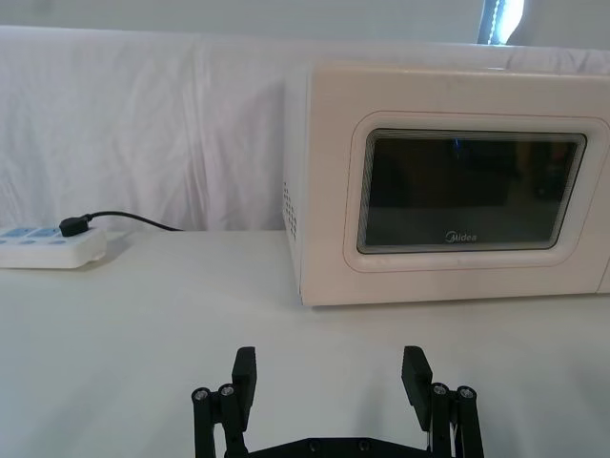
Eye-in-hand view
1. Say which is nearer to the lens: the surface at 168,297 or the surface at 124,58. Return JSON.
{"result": "surface at 168,297"}
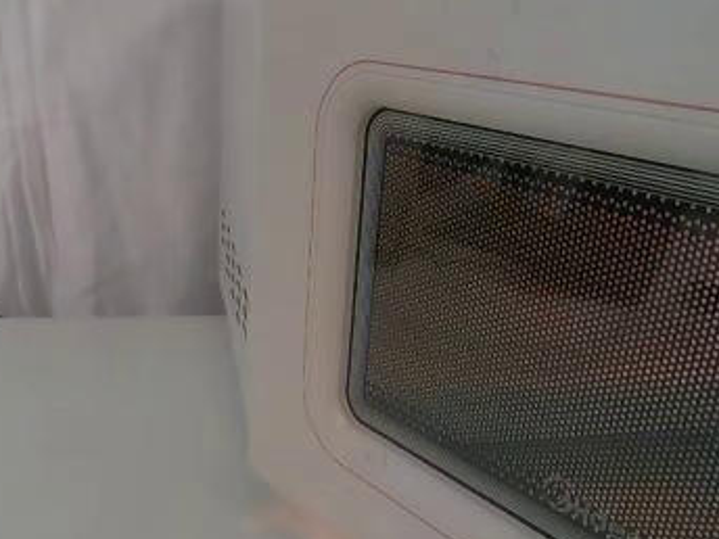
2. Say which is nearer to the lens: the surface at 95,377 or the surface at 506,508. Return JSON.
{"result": "surface at 506,508"}
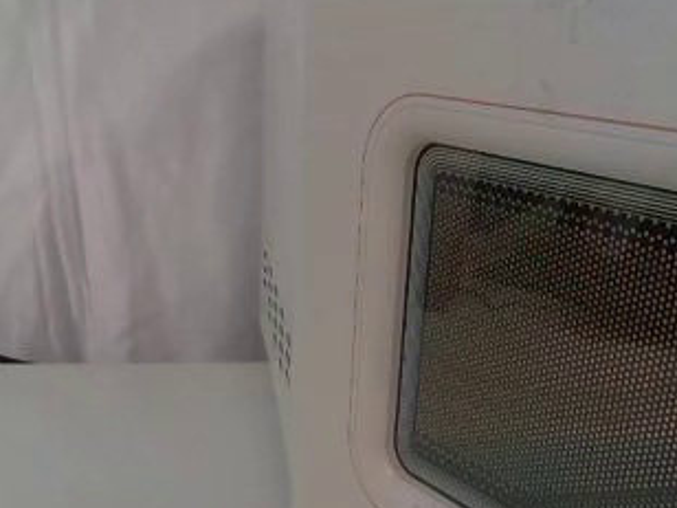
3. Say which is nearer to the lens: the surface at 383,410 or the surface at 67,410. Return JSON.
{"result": "surface at 383,410"}
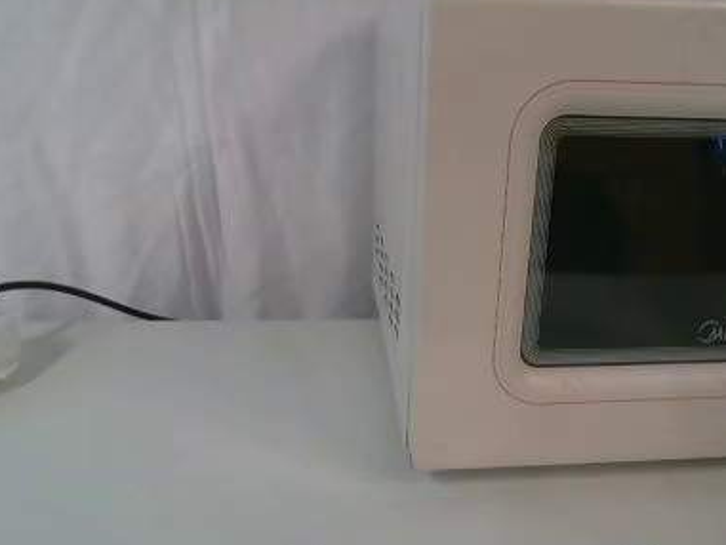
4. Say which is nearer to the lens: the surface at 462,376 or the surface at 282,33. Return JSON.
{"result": "surface at 462,376"}
